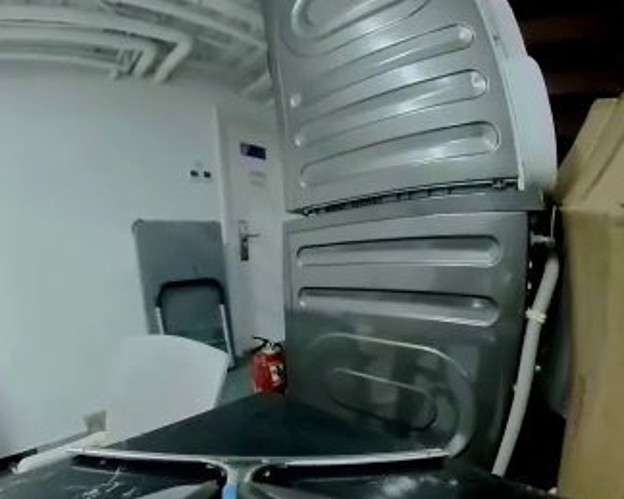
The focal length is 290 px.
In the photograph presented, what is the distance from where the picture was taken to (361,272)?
2.028 feet

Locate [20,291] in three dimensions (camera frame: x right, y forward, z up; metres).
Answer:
(-1.632, 1.138, -0.126)

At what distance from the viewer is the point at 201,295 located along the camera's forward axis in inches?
75.62

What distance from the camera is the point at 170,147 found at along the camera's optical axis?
210.2 centimetres

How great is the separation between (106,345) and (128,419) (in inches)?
48.35

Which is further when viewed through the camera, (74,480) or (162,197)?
(162,197)

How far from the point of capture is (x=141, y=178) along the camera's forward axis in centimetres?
188.1

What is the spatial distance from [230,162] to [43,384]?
2261mm

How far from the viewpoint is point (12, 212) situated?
1178 mm

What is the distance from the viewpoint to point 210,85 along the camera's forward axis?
2.482 m

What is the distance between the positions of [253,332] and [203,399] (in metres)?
2.120

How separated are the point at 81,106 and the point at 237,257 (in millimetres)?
1656

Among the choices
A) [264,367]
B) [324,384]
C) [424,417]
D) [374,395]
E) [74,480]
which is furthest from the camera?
[264,367]

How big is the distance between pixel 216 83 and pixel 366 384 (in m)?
2.807

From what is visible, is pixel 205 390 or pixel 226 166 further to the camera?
pixel 226 166

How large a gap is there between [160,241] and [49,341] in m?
0.963

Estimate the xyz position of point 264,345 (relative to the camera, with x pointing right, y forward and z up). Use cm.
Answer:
(-17.2, 106.7, -36.4)

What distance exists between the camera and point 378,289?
0.596 metres

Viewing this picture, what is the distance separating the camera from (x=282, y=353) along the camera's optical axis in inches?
40.27

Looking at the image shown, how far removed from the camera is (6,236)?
113.3cm

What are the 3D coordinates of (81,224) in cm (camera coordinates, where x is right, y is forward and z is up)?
(-139.9, 150.6, 24.6)

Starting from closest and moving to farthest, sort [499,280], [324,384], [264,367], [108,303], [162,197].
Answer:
[499,280] → [324,384] → [264,367] → [108,303] → [162,197]
